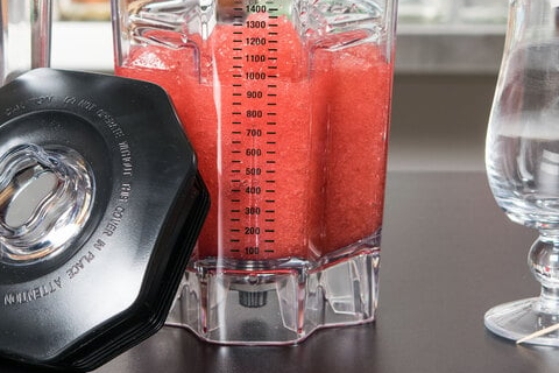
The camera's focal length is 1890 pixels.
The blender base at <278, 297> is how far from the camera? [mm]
Depth: 885 millimetres.
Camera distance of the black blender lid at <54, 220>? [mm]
Its depth is about 849 millimetres.
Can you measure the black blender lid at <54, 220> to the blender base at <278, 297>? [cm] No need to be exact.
11 centimetres or so.
